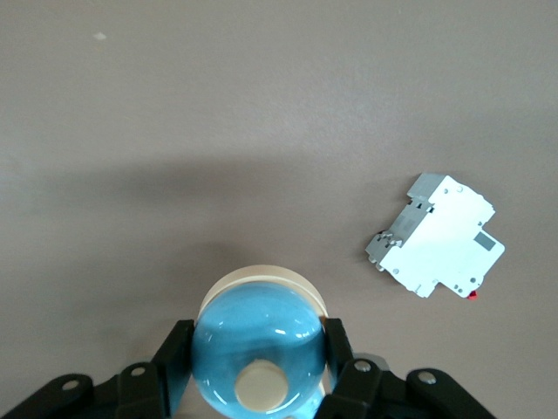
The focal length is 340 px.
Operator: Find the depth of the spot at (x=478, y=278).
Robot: The camera is 9.0 inches from the spot at (x=478, y=278).
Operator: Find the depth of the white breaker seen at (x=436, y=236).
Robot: The camera is 8.7 inches from the white breaker seen at (x=436, y=236).
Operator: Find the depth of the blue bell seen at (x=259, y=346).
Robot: The camera is 5.0 inches from the blue bell seen at (x=259, y=346).
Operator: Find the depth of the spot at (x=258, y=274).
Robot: The camera is 5.9 inches from the spot at (x=258, y=274).
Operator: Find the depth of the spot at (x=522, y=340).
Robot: The camera is 10.8 inches from the spot at (x=522, y=340).
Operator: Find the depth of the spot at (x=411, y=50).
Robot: The camera is 9.2 inches from the spot at (x=411, y=50).
